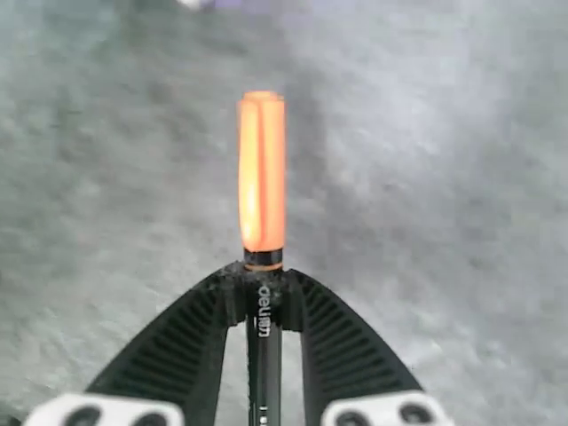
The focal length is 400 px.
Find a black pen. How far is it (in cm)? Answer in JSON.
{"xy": [263, 169], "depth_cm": 10.6}
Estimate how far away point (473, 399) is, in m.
0.166
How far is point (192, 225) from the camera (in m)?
0.143
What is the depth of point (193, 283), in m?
0.150
